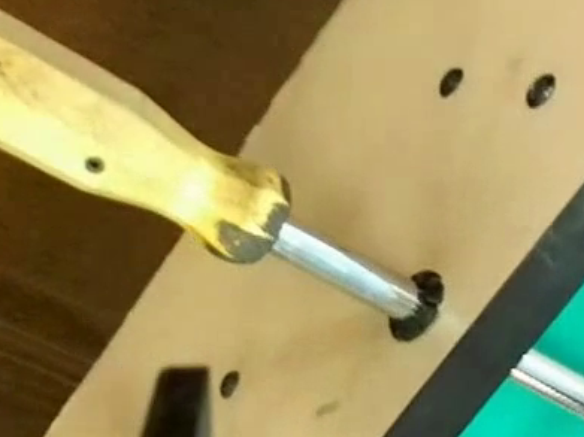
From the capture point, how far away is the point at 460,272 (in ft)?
1.297

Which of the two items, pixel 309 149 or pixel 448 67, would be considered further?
pixel 309 149

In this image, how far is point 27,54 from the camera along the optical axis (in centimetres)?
32.8

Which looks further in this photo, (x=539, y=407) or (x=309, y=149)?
(x=309, y=149)

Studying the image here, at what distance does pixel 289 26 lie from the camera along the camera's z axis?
1293 mm

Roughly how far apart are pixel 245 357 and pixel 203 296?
0.280ft

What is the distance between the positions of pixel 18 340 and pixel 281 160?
0.878m

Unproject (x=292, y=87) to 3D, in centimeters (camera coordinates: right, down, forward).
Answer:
(0.0, -7.4, 62.3)

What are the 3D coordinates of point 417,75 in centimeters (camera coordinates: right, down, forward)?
(5.7, -6.5, 50.3)

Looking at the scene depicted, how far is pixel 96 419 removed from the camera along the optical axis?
0.644 meters

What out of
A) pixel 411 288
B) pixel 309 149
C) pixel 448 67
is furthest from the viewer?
pixel 309 149

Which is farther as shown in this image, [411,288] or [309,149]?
[309,149]

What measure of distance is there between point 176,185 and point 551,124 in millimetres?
138

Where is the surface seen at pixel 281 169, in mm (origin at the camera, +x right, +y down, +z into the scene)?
(-5, -26, 577)

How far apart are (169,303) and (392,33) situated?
0.202 meters

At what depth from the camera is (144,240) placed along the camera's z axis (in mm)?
1354

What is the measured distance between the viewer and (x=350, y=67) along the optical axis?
1.871 ft

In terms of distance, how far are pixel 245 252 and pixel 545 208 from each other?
10.3cm

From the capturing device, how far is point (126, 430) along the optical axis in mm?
600

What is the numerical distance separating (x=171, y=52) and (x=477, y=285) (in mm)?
945

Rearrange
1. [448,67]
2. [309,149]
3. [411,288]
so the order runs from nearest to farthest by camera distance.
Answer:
[411,288] → [448,67] → [309,149]

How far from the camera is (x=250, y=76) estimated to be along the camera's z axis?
130.6cm

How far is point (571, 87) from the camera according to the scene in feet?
1.295
